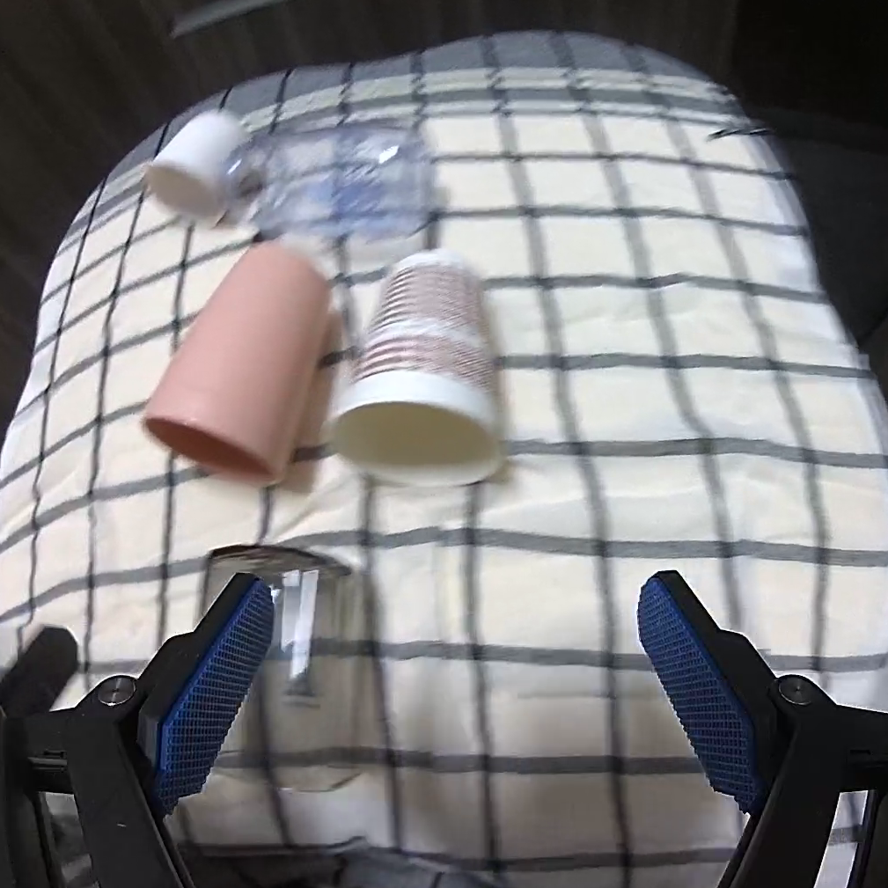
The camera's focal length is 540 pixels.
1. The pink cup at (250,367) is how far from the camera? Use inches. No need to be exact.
Looks like 9 inches.
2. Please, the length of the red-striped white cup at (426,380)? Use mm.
close to 107 millimetres
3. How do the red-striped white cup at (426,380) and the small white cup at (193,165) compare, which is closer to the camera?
Should be the red-striped white cup.
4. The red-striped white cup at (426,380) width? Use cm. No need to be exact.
My estimate is 6 centimetres.
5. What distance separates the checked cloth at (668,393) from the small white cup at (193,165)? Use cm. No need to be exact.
It's about 31 centimetres.
